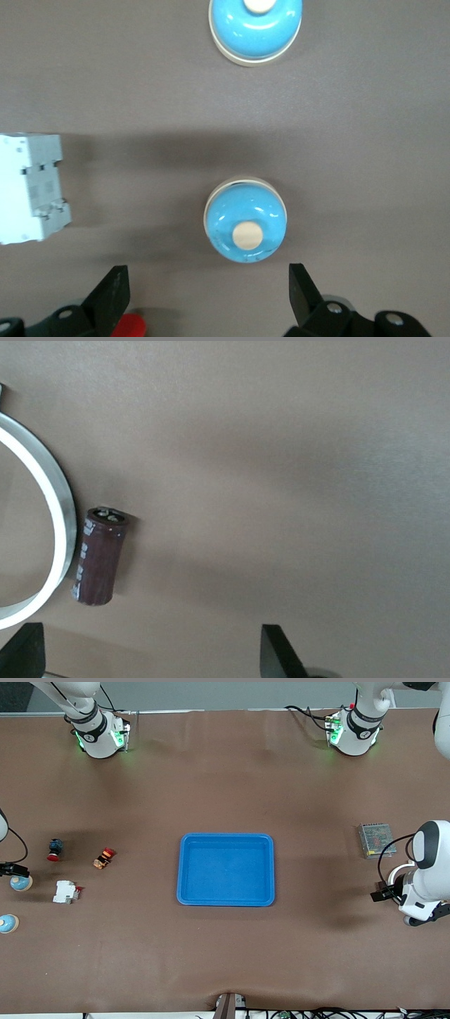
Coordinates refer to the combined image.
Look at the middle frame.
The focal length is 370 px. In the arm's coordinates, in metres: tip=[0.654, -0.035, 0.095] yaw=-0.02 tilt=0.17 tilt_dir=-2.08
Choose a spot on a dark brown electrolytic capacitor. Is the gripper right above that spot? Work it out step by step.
Dark brown electrolytic capacitor: at (100, 555)
Going straight down, the gripper lands at: (172, 558)
Gap right in the image ≈ -0.044 m
Gap up in the image ≈ 0.012 m
Image right, in the arm's axes = (cos(yaw), sin(yaw)) = (cos(-0.02), sin(-0.02)) = (1.000, -0.020)
Image up, in the arm's axes = (-sin(yaw), cos(yaw)) = (0.020, 1.000)
Move = gap right × image right + gap up × image up = -0.044 × (1.000, -0.020) + 0.012 × (0.020, 1.000) = (-0.044, 0.013) m
New position = tip + move = (0.654, -0.035) + (-0.044, 0.013) = (0.610, -0.022) m
Distance to move = √((-0.044)² + 0.013²) = 0.046 m
Lined up (within 0.02 m)? 0.046 ≥ 0.02, so no
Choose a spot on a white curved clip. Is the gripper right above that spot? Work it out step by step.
White curved clip: at (64, 516)
Going straight down, the gripper lands at: (172, 558)
Gap right in the image ≈ -0.070 m
Gap up in the image ≈ 0.036 m
Image right, in the arm's axes = (cos(yaw), sin(yaw)) = (cos(-0.02), sin(-0.02)) = (1.000, -0.020)
Image up, in the arm's axes = (-sin(yaw), cos(yaw)) = (0.020, 1.000)
Move = gap right × image right + gap up × image up = -0.070 × (1.000, -0.020) + 0.036 × (0.020, 1.000) = (-0.069, 0.037) m
New position = tip + move = (0.654, -0.035) + (-0.069, 0.037) = (0.585, 0.002) m
Distance to move = √((-0.069)² + 0.037²) = 0.078 m
Lined up (within 0.02 m)? 0.078 ≥ 0.02, so no
